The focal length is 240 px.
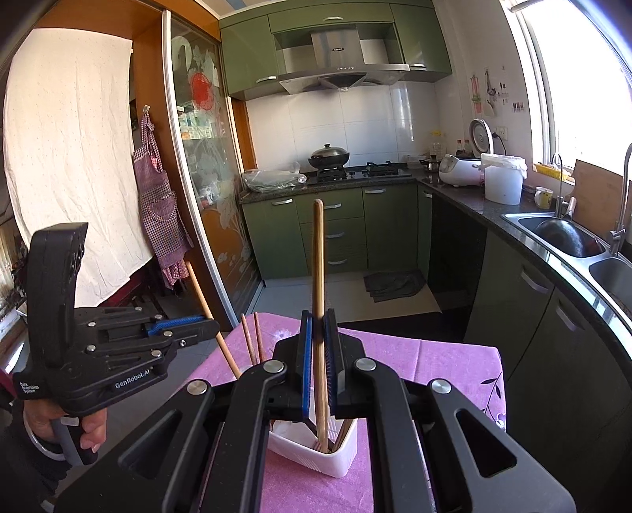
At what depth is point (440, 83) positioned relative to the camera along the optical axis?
147.1 centimetres

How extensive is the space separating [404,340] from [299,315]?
128.7 centimetres

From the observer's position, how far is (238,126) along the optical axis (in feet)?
5.65

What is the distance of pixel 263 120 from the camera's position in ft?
6.17

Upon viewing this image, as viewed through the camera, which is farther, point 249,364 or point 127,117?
point 127,117

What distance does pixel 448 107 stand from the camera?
1.50 m

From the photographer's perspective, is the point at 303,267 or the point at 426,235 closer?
the point at 426,235

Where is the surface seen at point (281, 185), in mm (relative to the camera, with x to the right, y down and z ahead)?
(-240, -553, 1724)

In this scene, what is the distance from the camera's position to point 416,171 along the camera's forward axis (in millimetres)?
1674

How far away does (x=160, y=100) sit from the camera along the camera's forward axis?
0.88 meters

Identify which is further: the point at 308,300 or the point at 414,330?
the point at 308,300

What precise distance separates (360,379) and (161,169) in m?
1.39

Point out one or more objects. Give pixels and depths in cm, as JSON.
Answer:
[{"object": "white holder", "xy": [316, 454], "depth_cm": 15.8}, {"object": "pink flowered cloth", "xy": [435, 355], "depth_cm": 39.2}]

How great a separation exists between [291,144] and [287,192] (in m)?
0.63

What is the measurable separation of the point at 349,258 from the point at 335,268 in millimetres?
136

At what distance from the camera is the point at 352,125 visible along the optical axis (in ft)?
6.10

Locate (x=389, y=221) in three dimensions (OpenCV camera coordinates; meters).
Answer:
(0.547, -0.280, 1.681)

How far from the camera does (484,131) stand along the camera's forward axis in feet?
3.24
